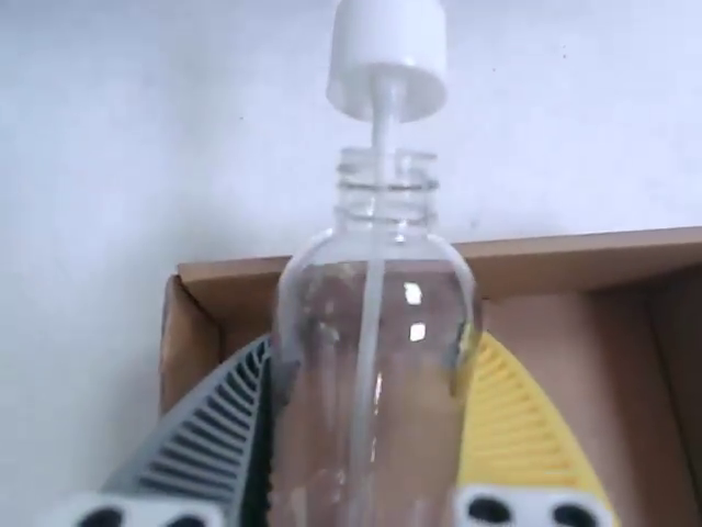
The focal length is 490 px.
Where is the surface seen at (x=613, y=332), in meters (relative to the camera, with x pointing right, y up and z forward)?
(0.089, -0.022, 0.169)

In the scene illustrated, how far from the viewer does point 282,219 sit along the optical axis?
179mm

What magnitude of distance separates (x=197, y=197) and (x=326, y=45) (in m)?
0.08

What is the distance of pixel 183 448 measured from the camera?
8.5 centimetres

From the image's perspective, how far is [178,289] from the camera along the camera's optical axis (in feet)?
0.41

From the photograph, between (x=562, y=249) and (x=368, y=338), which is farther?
(x=562, y=249)

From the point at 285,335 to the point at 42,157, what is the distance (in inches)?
5.43

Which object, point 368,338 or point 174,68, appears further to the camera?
point 174,68

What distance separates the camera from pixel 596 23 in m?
0.21

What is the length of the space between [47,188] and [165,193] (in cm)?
4.1

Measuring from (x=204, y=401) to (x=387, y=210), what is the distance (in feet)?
0.17

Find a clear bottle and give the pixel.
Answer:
(373, 286)

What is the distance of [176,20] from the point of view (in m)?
0.20

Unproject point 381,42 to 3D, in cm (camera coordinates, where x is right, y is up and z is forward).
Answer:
(0.5, 4.1, 9.2)

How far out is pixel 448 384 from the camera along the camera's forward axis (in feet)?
0.31

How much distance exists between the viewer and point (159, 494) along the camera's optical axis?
0.08 metres

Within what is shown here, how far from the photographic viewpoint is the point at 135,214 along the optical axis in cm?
17.6
